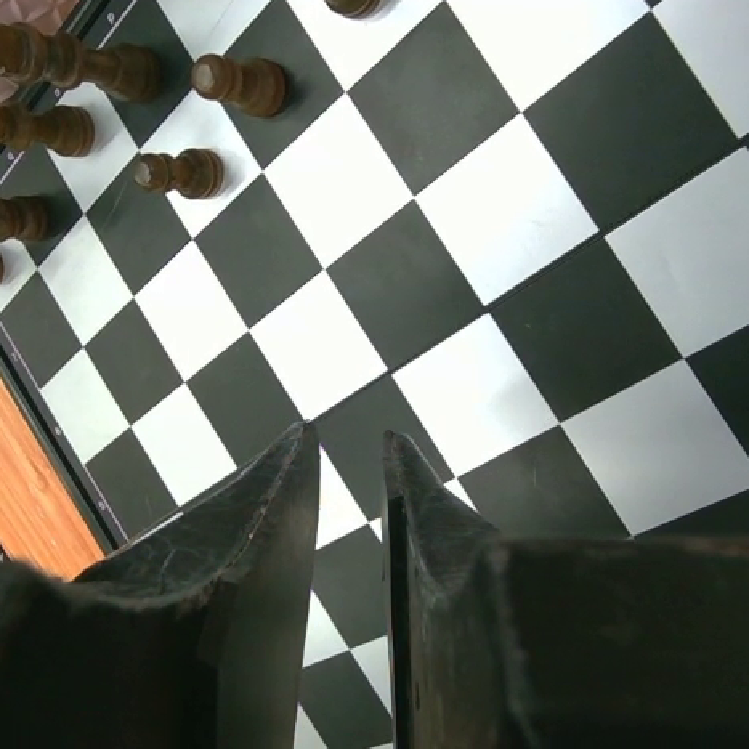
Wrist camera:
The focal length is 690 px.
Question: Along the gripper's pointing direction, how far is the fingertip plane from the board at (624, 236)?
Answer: roughly 1.9 in

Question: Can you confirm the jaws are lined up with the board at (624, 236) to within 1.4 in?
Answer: nope

